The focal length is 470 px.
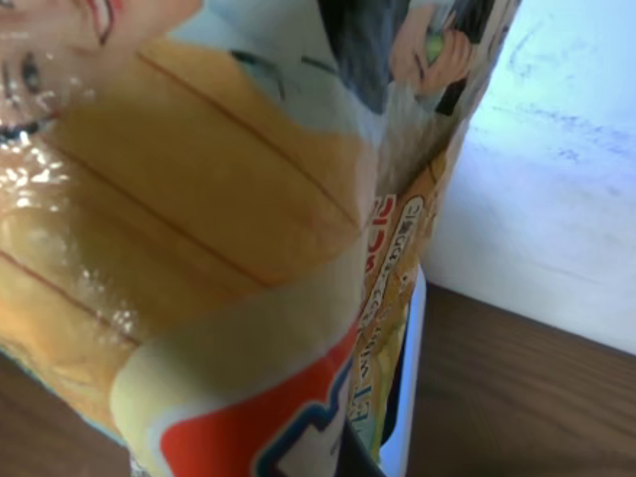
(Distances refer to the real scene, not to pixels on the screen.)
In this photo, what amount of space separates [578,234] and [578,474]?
145 mm

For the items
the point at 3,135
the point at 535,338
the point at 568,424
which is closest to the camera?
the point at 3,135

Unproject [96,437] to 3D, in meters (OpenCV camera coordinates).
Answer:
(-0.114, 0.102, 0.229)

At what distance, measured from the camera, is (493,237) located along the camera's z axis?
24.5 cm

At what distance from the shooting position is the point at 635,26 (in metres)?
0.149

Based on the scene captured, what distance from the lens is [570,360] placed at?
310 millimetres

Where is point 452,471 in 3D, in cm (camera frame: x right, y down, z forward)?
(7.2, 12.6, 25.9)

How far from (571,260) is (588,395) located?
110 mm

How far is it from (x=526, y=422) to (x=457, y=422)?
0.043 metres

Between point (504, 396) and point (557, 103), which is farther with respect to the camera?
point (504, 396)

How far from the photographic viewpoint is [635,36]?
15.1cm

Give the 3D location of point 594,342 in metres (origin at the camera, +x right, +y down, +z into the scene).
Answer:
(0.177, 0.067, 0.317)

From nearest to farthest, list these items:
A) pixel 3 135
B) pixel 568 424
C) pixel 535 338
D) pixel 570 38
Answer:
1. pixel 3 135
2. pixel 570 38
3. pixel 568 424
4. pixel 535 338

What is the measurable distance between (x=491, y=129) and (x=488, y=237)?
7.1 centimetres

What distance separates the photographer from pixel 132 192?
0.046 meters

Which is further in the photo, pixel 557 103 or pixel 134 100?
pixel 557 103

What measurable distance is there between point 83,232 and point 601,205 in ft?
0.714

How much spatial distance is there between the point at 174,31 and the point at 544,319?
30.2cm

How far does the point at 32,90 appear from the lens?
4.3 cm

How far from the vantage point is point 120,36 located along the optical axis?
0.148ft

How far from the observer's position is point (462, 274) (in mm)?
284

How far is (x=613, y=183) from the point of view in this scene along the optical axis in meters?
0.198

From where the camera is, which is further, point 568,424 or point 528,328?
point 528,328
